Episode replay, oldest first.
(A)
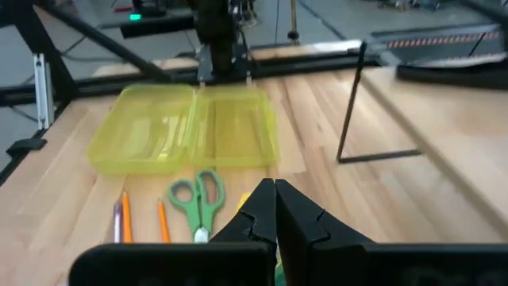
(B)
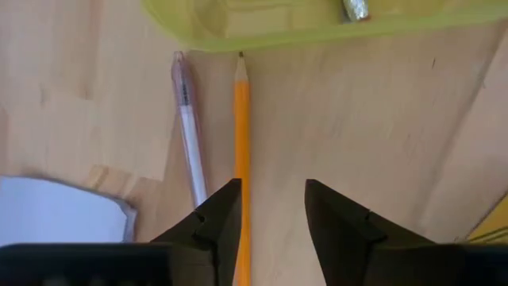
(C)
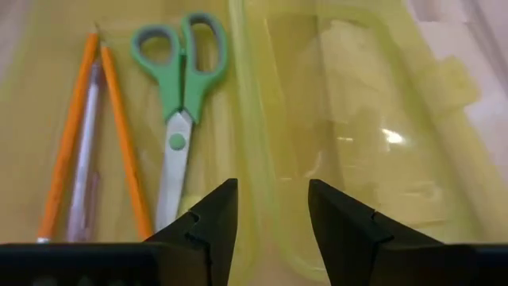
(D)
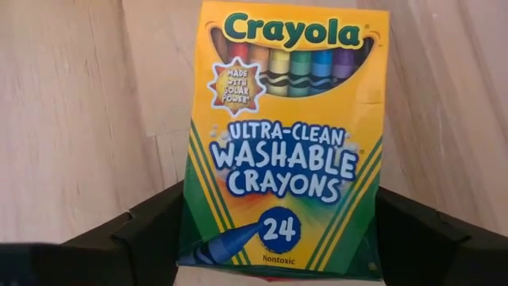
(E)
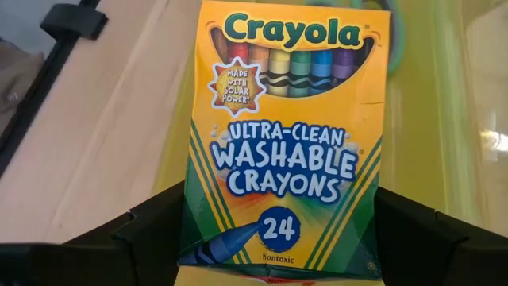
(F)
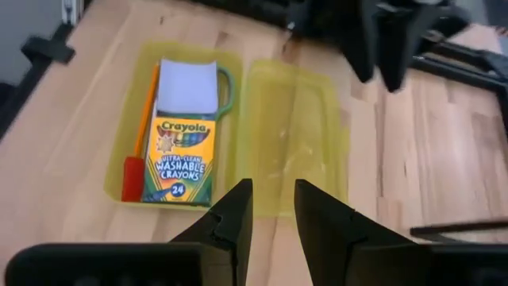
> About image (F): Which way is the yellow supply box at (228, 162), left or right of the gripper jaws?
left
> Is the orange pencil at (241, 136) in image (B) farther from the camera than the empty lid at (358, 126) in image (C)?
nope
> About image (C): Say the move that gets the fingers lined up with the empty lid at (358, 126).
right 0.061 metres / up 0.005 metres
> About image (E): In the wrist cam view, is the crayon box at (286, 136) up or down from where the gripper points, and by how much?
up 0.026 metres
